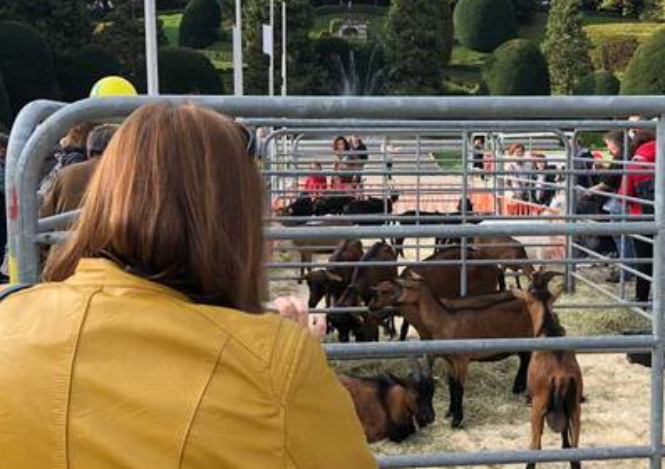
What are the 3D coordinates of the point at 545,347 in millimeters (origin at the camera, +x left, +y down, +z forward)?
(-588, 312, 2291)

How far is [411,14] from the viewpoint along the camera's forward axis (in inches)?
1867

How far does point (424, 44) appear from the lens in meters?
47.6

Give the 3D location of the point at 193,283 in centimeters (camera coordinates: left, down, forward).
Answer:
(20, 7, 120)

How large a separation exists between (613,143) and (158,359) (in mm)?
8286

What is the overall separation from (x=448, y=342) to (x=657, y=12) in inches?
2472

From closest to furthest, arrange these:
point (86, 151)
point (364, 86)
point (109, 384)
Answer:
point (109, 384)
point (86, 151)
point (364, 86)

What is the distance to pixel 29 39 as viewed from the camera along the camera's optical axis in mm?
35525

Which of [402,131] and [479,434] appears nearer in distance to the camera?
[479,434]

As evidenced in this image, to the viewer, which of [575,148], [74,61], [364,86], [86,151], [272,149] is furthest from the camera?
[364,86]

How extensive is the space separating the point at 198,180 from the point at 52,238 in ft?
3.75

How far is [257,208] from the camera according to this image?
1.26 m

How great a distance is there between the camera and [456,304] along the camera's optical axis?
5.30 meters

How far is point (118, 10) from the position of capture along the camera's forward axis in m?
48.8

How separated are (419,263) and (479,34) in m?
52.1

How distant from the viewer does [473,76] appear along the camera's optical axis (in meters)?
52.3

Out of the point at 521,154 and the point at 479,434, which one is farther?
the point at 521,154

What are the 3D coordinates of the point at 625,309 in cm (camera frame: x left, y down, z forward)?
(-282, 72, 794)

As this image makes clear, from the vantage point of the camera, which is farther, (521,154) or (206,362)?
(521,154)

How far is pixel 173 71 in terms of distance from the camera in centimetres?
4005

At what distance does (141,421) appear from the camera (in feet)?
3.65

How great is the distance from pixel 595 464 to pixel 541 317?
34.4 inches

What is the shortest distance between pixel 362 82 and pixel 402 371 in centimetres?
4474
